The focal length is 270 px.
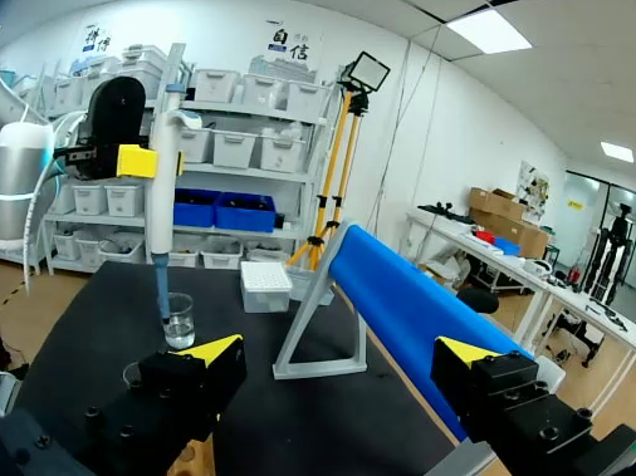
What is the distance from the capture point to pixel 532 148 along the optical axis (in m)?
3.06

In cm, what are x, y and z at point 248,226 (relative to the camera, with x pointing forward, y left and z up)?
(175.9, 47.4, 7.9)

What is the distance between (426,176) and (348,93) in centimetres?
157.5

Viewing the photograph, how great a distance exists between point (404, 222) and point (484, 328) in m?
2.83

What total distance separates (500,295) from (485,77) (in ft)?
9.04

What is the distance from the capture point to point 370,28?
199.2cm

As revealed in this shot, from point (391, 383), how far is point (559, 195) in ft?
19.23

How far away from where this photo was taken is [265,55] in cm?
188.9

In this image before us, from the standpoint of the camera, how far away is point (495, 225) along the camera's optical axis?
2.61 m

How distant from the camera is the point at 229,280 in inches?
26.48

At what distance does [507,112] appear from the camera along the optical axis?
272.5 cm

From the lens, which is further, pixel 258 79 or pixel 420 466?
pixel 258 79

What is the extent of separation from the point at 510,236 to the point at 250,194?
9.047 feet

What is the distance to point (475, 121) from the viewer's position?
2648 mm

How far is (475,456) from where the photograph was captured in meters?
0.09

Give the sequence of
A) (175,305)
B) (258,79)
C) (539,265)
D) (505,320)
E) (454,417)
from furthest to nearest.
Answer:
(505,320), (258,79), (539,265), (175,305), (454,417)

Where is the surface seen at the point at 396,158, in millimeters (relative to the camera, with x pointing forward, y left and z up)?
(2552, -792, 819)

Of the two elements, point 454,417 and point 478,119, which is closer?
point 454,417

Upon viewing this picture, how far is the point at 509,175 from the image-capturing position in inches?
120.53

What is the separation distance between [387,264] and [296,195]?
2.19 metres

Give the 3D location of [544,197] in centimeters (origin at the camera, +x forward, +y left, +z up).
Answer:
(339.4, -399.4, 77.3)

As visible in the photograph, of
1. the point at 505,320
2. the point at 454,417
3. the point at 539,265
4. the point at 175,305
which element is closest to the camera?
the point at 454,417

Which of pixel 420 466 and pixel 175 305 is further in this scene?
pixel 175 305
